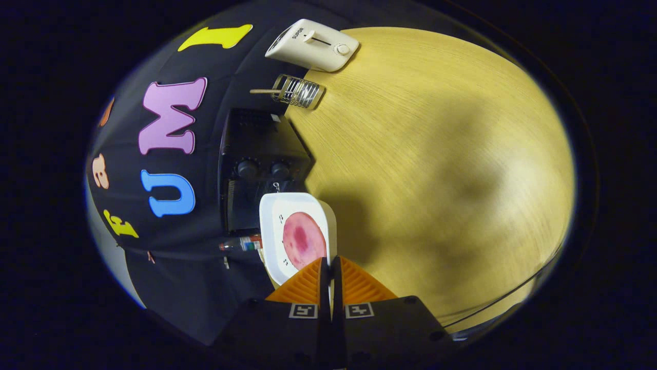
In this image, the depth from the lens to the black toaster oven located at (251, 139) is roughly 27.8 centimetres.
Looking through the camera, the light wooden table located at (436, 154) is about 17.4 centimetres away.
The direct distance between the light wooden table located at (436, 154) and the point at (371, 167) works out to 10.1 centimetres.
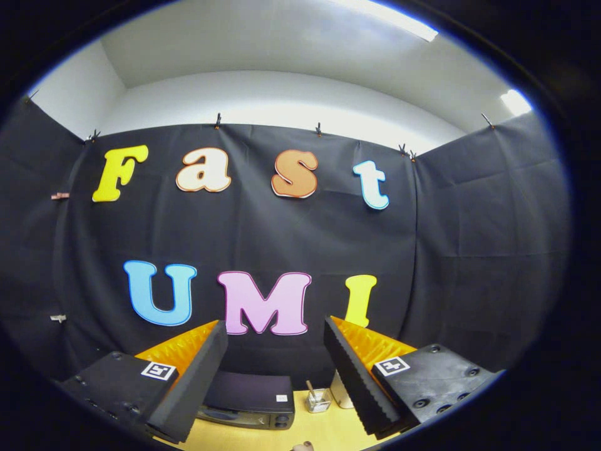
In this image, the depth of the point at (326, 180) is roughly 87.6 centimetres.
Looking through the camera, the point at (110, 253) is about 58.6 centimetres away.
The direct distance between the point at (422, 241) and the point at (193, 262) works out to 106.9 centimetres.
